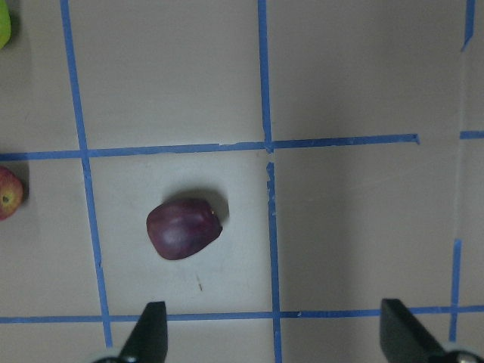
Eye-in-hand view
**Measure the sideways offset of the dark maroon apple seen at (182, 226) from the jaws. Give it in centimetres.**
left by 8.3

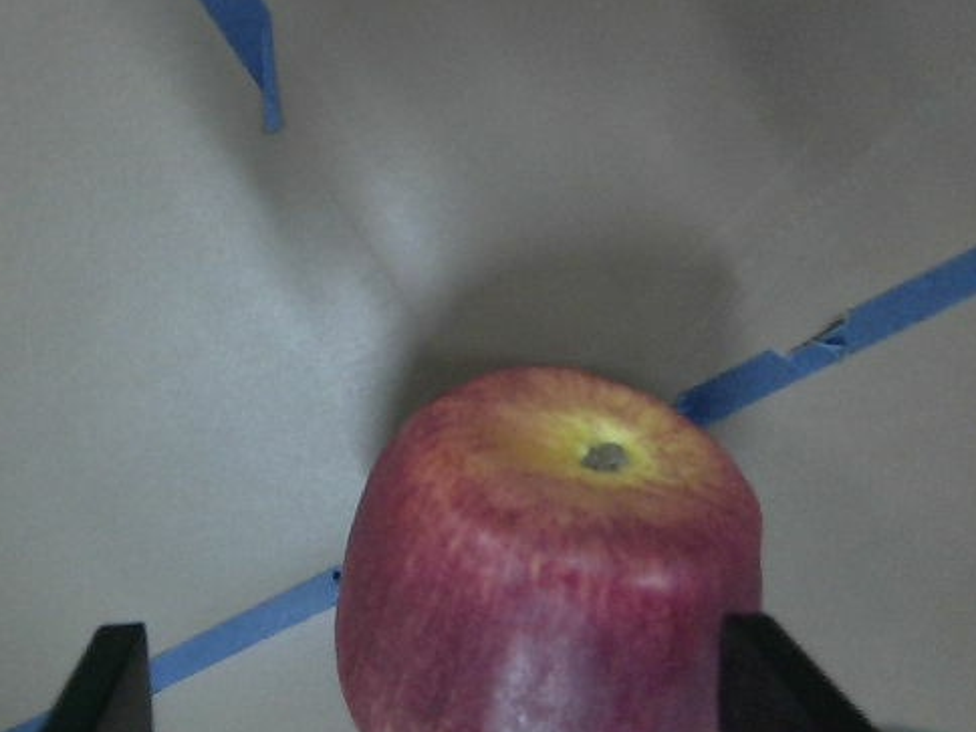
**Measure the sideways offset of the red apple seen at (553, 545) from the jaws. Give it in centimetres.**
right by 1.9

